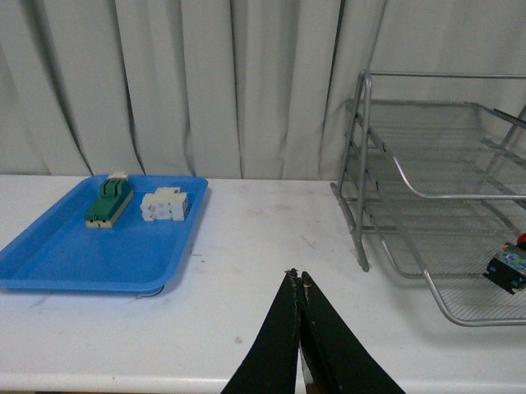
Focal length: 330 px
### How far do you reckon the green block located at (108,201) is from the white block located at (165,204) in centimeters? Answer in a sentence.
The segment joining the green block located at (108,201) and the white block located at (165,204) has a length of 12 cm.

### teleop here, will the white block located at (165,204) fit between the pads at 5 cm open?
nope

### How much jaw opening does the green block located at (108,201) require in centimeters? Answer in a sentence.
Width-wise, the green block located at (108,201) comes in at 6 cm.

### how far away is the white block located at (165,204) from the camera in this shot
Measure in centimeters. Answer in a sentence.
From the look of it, the white block located at (165,204) is 59 cm from the camera.

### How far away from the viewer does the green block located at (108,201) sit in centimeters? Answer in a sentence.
Measured from the camera, the green block located at (108,201) is 61 cm away.

